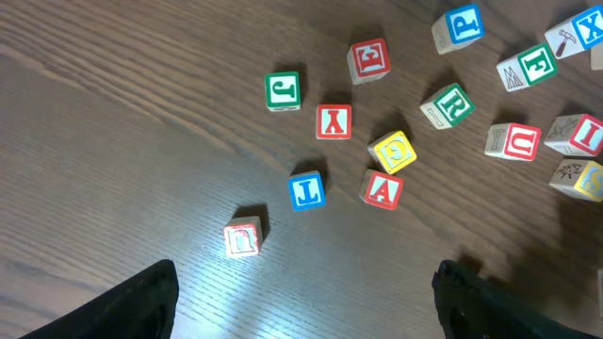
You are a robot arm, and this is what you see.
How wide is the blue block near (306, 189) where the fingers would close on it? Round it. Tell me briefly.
Looks like 3 centimetres.
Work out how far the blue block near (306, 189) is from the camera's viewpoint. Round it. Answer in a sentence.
It's 28 centimetres away.
